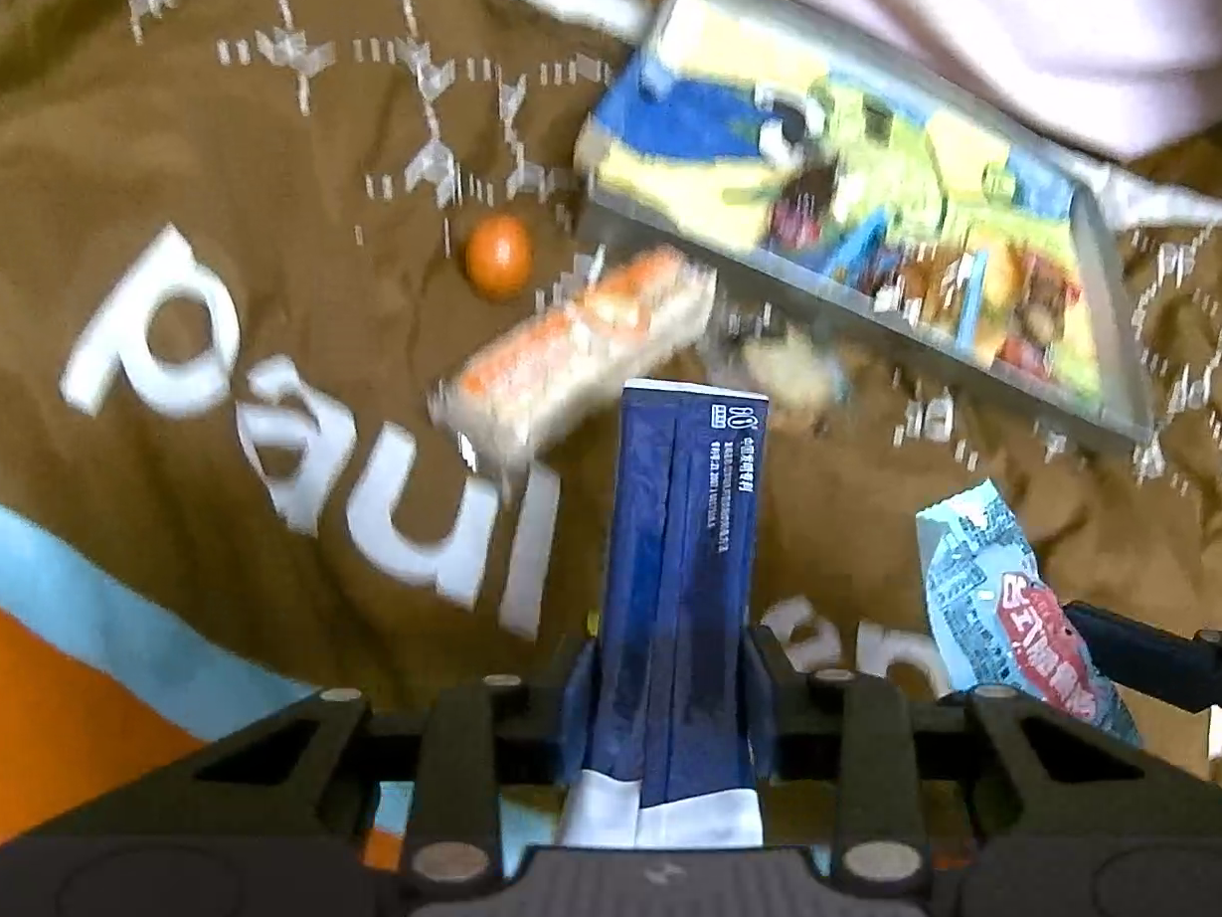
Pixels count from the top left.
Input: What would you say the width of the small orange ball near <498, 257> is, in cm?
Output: Approximately 3.0 cm.
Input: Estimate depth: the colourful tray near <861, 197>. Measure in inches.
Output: Roughly 16.6 in.
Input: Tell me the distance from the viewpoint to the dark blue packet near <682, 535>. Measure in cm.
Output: Estimated at 15.1 cm.
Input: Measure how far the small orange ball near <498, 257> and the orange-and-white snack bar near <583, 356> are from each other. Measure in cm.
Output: Close to 7.3 cm.
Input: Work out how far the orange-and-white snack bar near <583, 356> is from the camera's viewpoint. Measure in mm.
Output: I'd say 265 mm.
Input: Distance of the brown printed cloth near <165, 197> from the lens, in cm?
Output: Depth: 19.3 cm.
